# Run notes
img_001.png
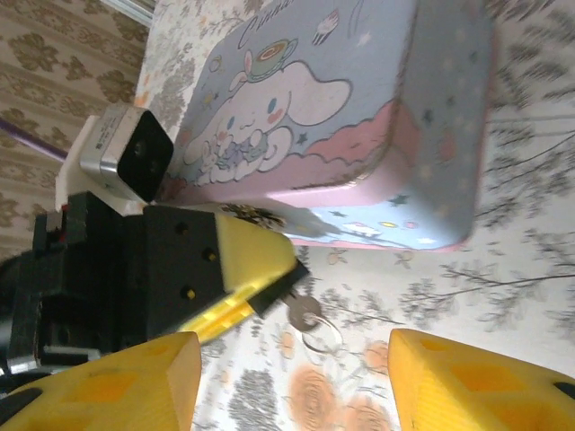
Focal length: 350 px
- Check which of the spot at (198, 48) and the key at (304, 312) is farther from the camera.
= spot at (198, 48)
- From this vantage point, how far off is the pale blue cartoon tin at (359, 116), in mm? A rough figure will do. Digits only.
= 114
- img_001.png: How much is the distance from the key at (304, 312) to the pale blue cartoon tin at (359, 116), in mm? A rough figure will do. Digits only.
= 158
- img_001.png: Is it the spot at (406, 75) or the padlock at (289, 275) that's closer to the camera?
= spot at (406, 75)
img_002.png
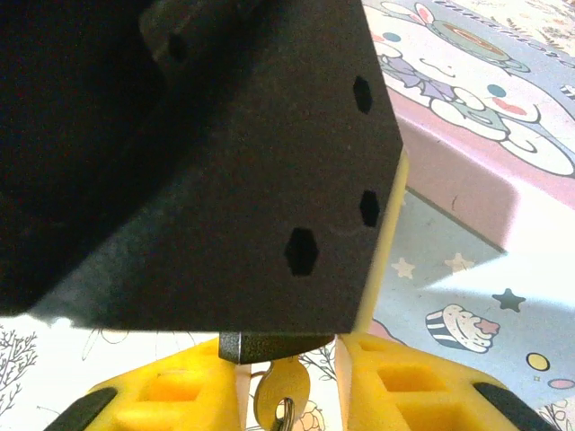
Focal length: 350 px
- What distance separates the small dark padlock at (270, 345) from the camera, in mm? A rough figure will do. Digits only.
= 72
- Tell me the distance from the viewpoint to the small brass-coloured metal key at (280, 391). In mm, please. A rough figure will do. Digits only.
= 81
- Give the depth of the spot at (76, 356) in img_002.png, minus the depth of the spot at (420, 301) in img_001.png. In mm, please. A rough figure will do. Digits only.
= -62
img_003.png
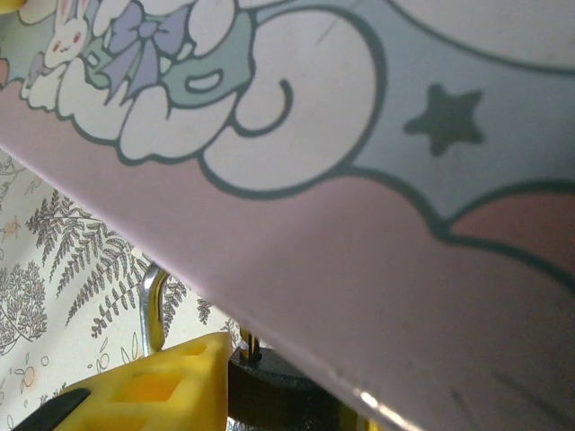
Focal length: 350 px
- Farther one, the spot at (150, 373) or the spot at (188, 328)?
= spot at (188, 328)
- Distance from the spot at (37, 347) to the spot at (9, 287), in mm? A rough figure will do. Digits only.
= 52
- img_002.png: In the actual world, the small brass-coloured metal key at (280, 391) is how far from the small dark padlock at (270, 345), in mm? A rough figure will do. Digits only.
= 17
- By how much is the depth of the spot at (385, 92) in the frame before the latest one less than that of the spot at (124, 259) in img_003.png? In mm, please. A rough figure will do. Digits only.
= 97
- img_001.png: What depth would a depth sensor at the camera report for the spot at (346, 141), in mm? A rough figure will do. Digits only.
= 114
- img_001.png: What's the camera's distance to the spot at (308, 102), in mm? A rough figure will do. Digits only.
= 136
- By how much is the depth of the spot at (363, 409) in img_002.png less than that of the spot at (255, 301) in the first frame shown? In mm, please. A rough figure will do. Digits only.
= 98
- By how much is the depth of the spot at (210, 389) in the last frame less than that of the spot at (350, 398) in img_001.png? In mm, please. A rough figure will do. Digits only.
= 125
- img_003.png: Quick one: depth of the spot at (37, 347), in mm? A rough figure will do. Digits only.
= 172
